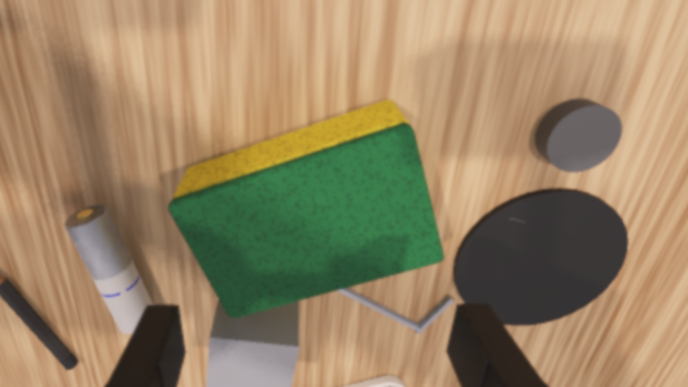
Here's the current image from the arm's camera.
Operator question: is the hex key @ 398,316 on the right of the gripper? yes
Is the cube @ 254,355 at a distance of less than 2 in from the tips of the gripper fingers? no
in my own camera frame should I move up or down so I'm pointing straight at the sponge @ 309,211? up
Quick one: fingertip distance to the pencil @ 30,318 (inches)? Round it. 8
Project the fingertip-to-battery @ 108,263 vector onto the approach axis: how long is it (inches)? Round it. 3
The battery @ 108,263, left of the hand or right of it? left
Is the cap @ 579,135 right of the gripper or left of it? right
